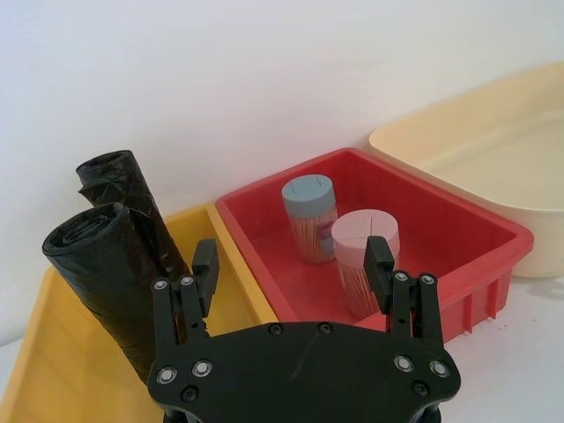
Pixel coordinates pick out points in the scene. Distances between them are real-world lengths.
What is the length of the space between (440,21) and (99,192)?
1.452ft

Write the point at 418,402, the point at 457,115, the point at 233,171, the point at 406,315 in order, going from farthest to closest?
the point at 457,115 > the point at 233,171 > the point at 406,315 > the point at 418,402

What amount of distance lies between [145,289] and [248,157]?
0.218 meters

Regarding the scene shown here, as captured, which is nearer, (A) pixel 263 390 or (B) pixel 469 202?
(A) pixel 263 390

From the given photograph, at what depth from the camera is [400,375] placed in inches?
4.02

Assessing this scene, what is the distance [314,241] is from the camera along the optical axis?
14.03 inches

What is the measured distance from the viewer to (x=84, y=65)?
0.955 feet

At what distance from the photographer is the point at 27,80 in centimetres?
27.8

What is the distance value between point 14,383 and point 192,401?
0.221 metres

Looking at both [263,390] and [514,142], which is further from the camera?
[514,142]

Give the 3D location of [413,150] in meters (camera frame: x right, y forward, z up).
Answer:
(0.181, 0.471, 0.086)

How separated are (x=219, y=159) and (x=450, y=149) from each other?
0.338 meters

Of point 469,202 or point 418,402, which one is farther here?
point 469,202

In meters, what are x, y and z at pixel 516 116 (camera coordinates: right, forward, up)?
(0.366, 0.533, 0.150)

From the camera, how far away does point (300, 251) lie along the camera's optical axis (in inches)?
14.85

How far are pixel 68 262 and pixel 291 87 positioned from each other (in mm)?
288

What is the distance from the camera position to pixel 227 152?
0.377 m

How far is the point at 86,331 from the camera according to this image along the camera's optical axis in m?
0.344

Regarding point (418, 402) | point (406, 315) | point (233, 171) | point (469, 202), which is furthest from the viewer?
point (233, 171)

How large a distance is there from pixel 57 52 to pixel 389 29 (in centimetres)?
34.7

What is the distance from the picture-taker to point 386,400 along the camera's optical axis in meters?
0.096

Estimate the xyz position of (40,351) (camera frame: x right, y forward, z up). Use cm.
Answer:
(-19.0, 27.0, -10.9)

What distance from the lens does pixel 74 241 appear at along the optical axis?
7.28 inches
